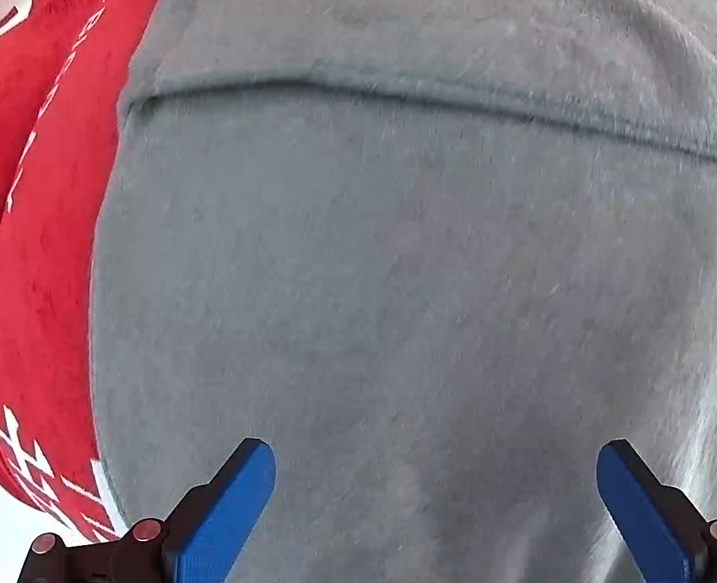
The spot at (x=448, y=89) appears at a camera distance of 157 mm.
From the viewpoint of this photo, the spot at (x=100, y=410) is 172 mm away.
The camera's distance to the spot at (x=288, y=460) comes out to 153 mm.
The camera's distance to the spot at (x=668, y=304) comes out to 130 mm.
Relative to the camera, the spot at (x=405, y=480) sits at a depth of 142 mm.
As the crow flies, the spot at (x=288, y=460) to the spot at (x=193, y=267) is 86 mm.
